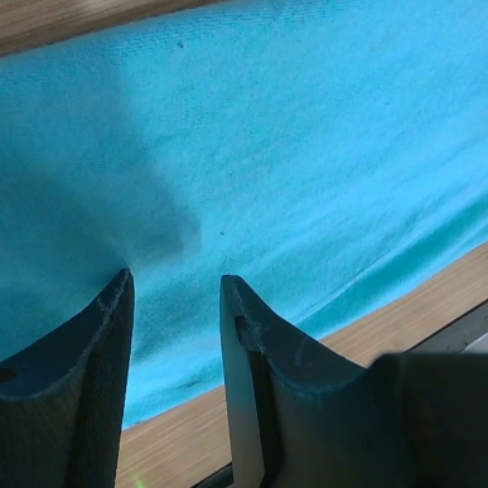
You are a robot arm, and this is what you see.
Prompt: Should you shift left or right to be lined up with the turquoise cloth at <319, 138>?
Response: right

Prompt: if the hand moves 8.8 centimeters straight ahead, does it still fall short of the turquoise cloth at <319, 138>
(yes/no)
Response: No.

